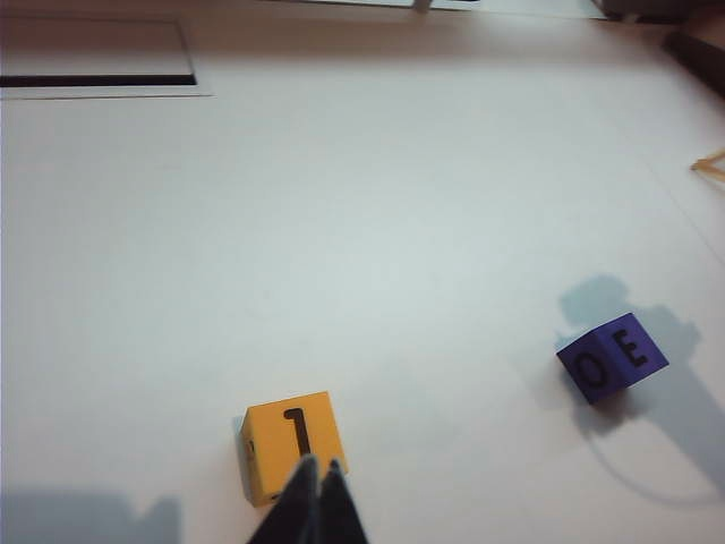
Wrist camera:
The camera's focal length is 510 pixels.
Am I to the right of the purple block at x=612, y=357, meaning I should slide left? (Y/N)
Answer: N
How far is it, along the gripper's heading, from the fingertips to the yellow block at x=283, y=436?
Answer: 15.7 cm
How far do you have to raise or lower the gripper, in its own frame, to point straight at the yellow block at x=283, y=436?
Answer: Down: 15.6 cm
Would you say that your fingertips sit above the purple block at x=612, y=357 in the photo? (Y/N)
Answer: N
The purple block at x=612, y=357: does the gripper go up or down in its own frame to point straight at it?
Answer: Down
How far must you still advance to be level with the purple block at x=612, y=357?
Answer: 26.7 cm
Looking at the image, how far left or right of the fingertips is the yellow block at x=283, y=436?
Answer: Left: 4.5 cm
